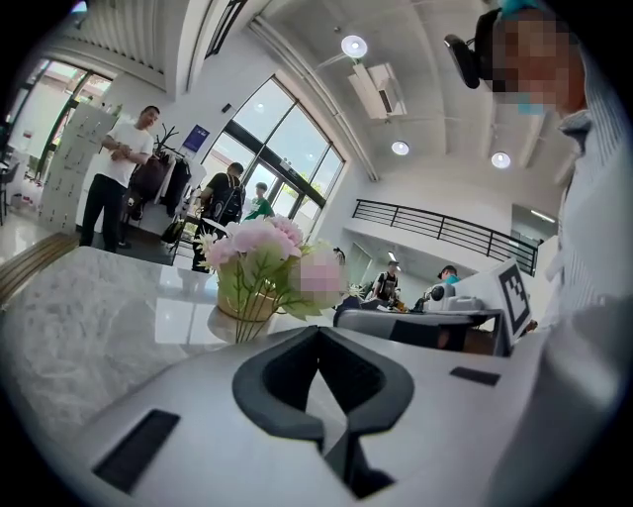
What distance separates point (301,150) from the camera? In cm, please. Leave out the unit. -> 372.5
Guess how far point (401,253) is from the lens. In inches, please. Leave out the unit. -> 210.3
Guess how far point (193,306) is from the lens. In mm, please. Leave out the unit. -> 337
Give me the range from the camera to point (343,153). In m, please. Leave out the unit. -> 4.574
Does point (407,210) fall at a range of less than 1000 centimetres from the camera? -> Yep
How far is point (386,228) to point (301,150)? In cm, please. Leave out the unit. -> 357.2
